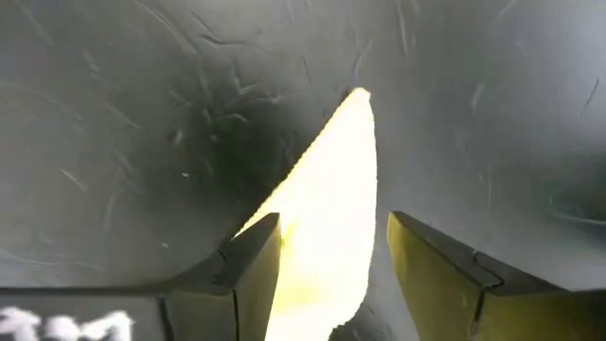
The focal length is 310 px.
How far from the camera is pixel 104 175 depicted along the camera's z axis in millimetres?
116

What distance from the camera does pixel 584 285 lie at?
18.4 centimetres

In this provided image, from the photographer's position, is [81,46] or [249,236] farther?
[81,46]

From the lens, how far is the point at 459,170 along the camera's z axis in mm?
147

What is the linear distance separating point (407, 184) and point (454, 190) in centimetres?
2.6

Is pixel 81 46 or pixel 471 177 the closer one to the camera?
pixel 81 46

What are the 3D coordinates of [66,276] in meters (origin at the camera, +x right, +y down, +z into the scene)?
(-0.097, 0.042, 0.124)

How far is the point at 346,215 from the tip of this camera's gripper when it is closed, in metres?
0.030

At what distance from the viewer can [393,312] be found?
0.528 ft

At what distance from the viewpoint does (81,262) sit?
0.124 m

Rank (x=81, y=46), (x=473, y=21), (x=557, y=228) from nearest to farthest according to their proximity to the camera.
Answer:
(x=81, y=46)
(x=473, y=21)
(x=557, y=228)

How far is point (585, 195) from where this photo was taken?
6.55 inches

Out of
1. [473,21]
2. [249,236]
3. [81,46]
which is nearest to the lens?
[249,236]

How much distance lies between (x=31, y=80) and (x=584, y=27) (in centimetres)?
22.7

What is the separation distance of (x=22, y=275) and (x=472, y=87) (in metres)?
0.203

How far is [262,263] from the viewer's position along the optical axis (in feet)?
0.254

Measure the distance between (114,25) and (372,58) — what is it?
0.313 ft

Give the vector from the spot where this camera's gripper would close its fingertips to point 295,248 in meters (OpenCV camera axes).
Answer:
(-0.014, 0.014, 0.023)

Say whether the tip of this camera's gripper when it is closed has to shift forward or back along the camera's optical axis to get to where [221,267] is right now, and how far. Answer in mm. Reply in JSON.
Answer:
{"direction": "back", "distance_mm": 43}

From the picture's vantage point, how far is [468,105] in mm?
139

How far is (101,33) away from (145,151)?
0.139 ft

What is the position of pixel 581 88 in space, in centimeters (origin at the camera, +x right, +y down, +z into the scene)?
(13.5, -4.1, 14.9)

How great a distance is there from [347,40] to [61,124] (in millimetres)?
111

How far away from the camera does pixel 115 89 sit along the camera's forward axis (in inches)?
4.33

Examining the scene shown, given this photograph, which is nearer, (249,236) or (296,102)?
(249,236)

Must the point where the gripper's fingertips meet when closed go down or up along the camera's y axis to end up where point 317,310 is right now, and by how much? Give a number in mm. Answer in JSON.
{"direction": "down", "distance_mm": 43}

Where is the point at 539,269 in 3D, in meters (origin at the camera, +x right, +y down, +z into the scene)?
(0.133, 0.055, 0.174)
